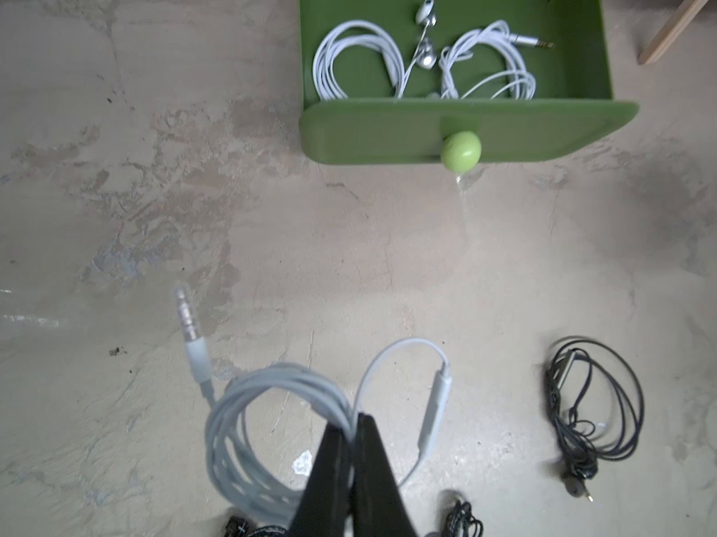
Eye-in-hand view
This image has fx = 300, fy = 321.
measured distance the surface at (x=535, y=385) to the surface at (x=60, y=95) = 482 millimeters
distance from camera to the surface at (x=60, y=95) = 258 millimeters
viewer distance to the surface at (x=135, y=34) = 277 millimeters
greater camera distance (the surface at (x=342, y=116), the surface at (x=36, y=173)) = the surface at (x=36, y=173)
